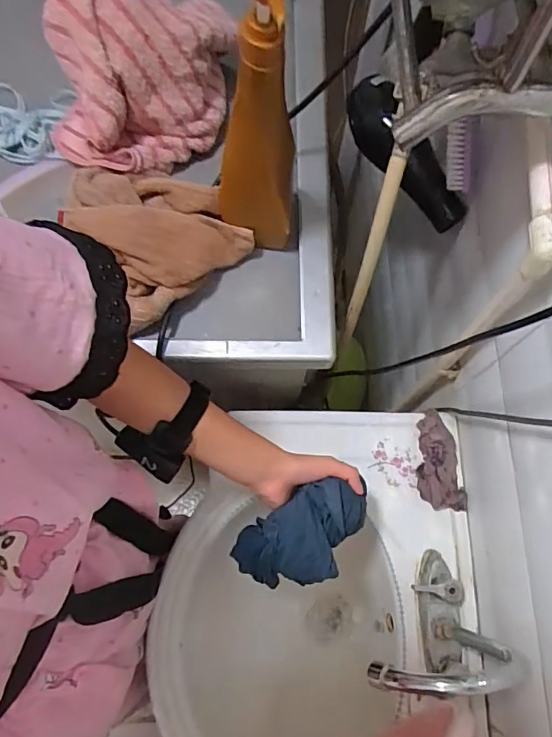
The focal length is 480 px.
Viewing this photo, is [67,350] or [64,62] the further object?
[64,62]

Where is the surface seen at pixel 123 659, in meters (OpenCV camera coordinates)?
(-0.150, 0.290, 0.456)

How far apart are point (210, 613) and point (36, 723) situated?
284 millimetres

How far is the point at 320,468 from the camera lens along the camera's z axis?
1.753 feet

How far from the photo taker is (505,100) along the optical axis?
1.310 feet

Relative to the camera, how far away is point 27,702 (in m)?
0.365

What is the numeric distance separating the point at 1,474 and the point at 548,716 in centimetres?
64.9

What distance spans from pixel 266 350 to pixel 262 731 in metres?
0.504

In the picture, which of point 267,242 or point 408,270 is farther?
point 408,270

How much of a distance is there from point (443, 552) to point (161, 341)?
476 millimetres

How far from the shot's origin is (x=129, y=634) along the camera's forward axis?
0.467 meters

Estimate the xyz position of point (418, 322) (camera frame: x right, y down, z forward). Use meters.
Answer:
(0.307, -0.091, 1.037)

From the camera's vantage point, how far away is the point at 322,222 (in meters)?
0.630

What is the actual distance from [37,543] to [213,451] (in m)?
0.206

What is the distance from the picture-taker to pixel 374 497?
0.683 metres

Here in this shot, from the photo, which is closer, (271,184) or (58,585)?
(58,585)

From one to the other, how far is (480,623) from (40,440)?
1.934ft

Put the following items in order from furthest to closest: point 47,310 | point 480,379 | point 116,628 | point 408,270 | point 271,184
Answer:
point 408,270 → point 480,379 → point 271,184 → point 116,628 → point 47,310

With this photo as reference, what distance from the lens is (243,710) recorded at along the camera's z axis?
596mm

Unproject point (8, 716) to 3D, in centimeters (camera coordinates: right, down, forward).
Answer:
(-20.6, 27.1, 35.7)

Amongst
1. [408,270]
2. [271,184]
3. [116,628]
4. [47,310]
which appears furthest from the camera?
[408,270]

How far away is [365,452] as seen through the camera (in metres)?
0.697

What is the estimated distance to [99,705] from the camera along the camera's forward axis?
1.396 feet
